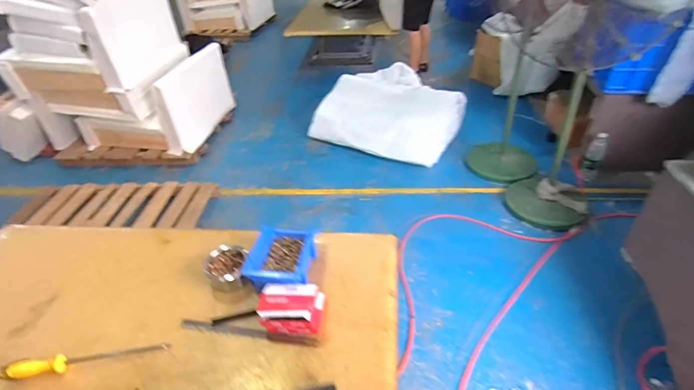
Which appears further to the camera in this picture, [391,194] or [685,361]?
[391,194]

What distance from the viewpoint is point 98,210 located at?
2.367 meters

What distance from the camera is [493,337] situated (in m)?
1.690

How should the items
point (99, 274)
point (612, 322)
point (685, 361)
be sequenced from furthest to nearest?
point (612, 322), point (685, 361), point (99, 274)

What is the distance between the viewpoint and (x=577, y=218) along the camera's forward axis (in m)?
2.068

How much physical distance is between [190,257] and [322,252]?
12.42 inches

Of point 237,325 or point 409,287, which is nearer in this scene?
point 237,325

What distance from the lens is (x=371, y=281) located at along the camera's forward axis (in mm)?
860

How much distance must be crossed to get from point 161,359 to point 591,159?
98.11 inches

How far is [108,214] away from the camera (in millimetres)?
2357

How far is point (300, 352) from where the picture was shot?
0.744 m

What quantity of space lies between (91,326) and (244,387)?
365mm

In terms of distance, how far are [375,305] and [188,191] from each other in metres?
1.973

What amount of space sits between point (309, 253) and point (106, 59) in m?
2.275

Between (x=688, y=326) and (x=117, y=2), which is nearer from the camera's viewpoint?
(x=688, y=326)

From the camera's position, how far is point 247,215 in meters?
2.451

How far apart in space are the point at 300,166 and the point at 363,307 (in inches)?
79.60

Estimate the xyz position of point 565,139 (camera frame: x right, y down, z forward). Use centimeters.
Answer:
(118.1, -29.8, 212.7)

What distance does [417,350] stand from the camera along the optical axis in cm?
166.8

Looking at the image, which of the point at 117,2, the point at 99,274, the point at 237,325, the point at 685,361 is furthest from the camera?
the point at 117,2

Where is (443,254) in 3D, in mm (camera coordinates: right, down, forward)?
(493, 302, 2008)

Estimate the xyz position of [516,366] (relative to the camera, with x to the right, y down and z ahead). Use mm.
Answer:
(683, 695, 1590)

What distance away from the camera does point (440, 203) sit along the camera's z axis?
2278mm
